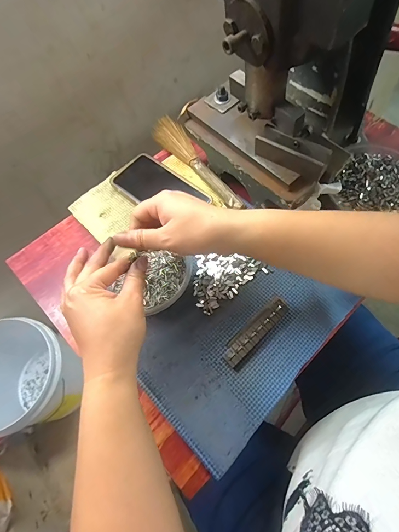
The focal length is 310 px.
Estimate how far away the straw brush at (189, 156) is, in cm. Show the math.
Opposite edges: (157, 121), (244, 208)
True size parallel to the image plane ≈ 19.2 cm
Apparent size = √((244 − 157)² + (208 − 121)²) = 123 px
Distance from the camera = focal length × true size ÷ apparent size = 310 × 19.2 ÷ 123 = 48.4 cm
